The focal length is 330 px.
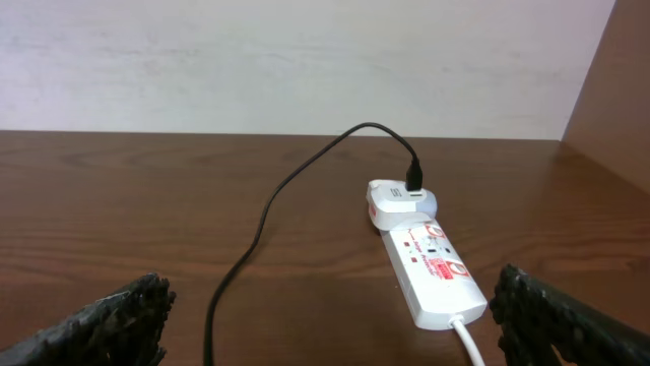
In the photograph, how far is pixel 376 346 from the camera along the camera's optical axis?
261 millimetres

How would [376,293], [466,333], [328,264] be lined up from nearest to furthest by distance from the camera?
1. [466,333]
2. [376,293]
3. [328,264]

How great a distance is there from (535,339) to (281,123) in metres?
0.561

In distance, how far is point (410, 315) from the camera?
28.7cm

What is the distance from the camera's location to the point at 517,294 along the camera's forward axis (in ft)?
0.275

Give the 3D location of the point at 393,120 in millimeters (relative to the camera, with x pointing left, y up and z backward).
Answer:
(-135, 115, -623)

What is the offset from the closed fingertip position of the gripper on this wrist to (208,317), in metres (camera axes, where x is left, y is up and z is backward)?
(0.094, -0.079, -0.179)

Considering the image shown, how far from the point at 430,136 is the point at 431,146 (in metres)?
0.048

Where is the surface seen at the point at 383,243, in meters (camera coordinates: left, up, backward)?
(-0.068, -0.069, -0.367)

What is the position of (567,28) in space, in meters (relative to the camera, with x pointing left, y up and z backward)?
(-0.426, 0.264, -0.566)

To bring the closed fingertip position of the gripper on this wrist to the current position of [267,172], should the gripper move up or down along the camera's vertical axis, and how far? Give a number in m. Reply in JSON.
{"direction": "up", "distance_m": 0.048}

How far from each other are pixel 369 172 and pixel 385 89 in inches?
7.01

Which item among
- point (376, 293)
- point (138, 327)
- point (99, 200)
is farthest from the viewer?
point (99, 200)

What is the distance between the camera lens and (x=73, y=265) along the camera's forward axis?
315mm

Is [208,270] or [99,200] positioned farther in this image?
[99,200]

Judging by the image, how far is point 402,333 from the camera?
0.891 ft

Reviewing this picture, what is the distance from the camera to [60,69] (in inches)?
20.43

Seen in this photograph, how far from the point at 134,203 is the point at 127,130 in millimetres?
238

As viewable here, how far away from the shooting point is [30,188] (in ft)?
1.383

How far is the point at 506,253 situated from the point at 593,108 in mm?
436

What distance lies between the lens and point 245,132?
0.607 m

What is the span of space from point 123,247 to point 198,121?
0.302m

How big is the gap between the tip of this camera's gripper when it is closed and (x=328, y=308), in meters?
0.210

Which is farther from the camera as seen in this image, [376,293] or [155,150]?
[155,150]

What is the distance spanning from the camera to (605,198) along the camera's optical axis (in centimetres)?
48.2

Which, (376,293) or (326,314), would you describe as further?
(376,293)

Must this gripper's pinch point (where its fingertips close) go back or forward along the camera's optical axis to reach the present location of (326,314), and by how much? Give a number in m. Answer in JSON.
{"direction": "forward", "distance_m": 0.189}
